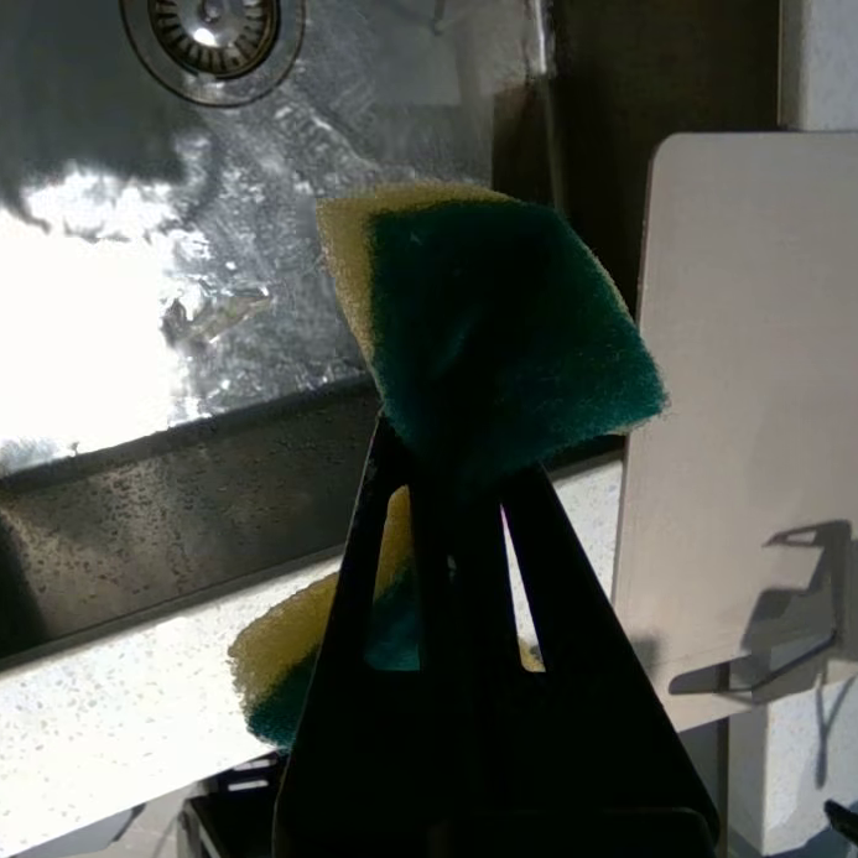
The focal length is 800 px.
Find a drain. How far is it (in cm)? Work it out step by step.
Location: (218, 45)
Endpoints: (138, 52), (296, 52)
Size in the image = 296 - 138 = 158 px
Actual size ≈ 10.2 cm
Distance = focal length · actual size / size in the image = 800 · 10.2 / 158 = 51.6 cm
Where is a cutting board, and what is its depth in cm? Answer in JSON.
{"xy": [806, 224], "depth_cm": 43.4}
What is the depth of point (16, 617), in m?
0.406
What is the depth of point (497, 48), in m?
0.578
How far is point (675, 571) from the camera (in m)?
0.493
